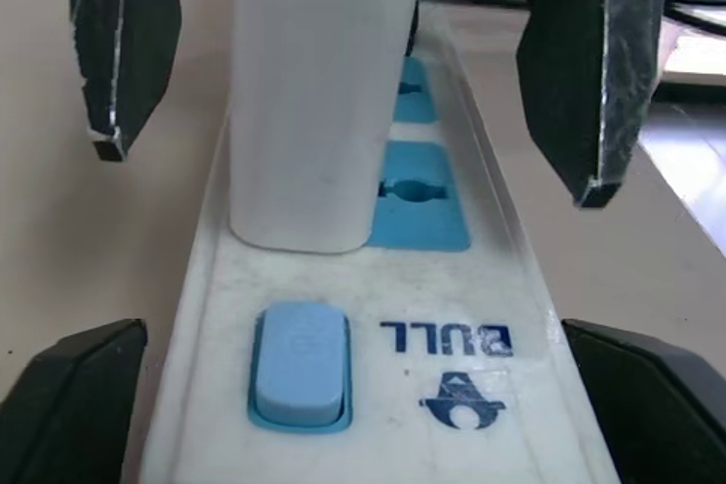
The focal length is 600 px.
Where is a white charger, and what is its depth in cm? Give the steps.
Position in the image: (320, 84)
Edge pixels: (230, 92), (396, 94)
Size in the image = sqrt((396 - 230)**2 + (94 - 92)**2) = 166 px
Physical size ~ 2.4 cm
Depth = focal length * physical size / size in the image = 600 * 2.4 / 166 = 8.7 cm
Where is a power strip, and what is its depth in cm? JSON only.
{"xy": [472, 447], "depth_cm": 7.4}
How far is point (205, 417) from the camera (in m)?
0.07
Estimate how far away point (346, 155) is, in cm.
8.8
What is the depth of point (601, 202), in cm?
9.1
